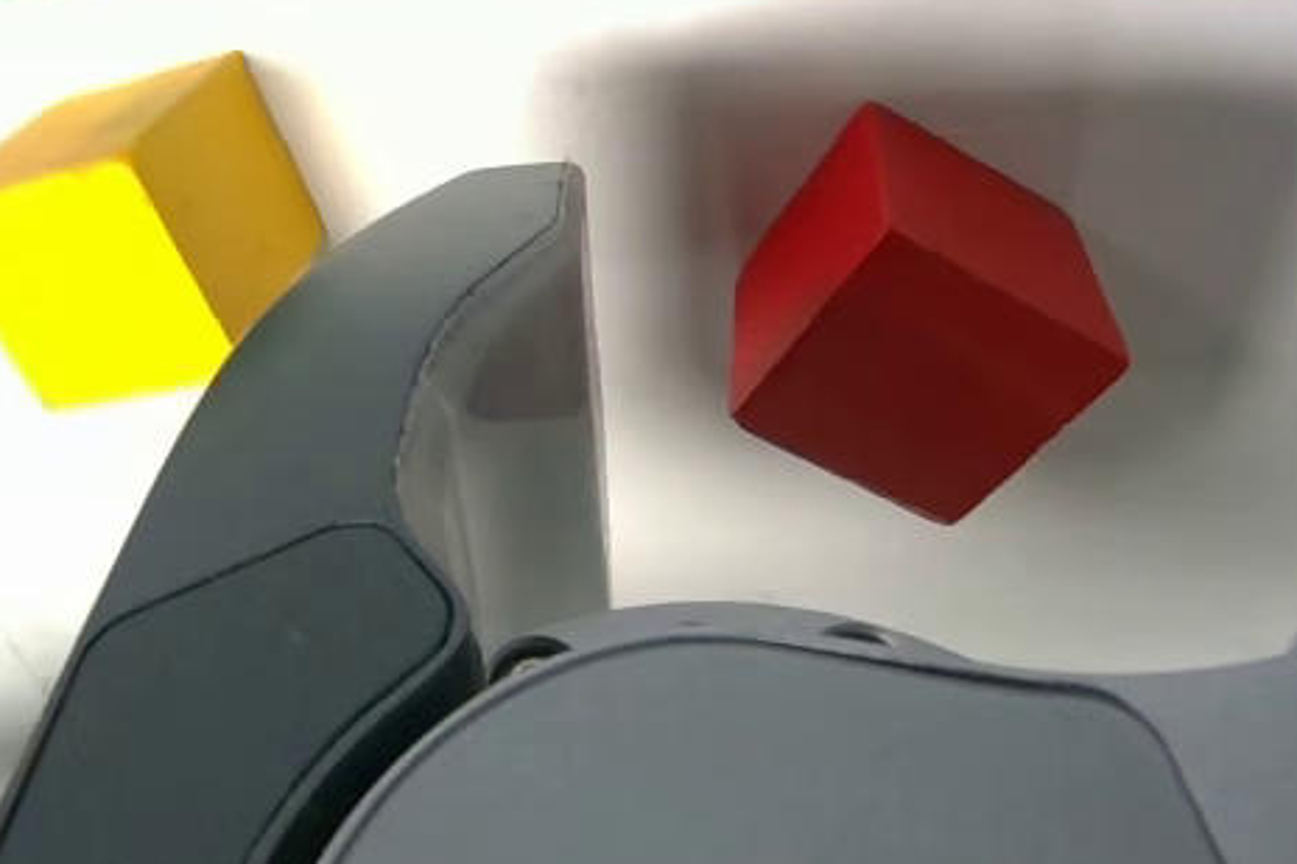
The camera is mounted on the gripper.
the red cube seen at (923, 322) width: 56 mm
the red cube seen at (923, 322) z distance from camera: 148 mm
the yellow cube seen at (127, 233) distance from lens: 159 mm
